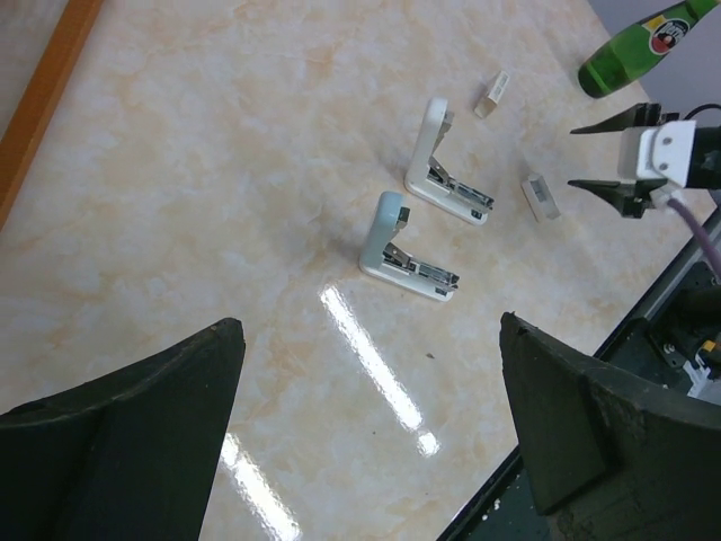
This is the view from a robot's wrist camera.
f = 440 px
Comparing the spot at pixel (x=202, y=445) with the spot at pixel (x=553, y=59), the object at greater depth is the spot at pixel (x=553, y=59).
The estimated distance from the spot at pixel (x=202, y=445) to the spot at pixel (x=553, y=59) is 0.717 metres.
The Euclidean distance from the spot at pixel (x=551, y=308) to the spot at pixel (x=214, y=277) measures 0.379 metres.
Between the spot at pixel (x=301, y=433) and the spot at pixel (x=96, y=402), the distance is 0.311 metres.
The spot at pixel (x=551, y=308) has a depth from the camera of 0.519 metres.
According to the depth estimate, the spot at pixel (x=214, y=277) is 0.370 metres from the camera.
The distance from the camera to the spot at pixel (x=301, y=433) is 0.368 metres.
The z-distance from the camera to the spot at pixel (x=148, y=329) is 0.339 metres.
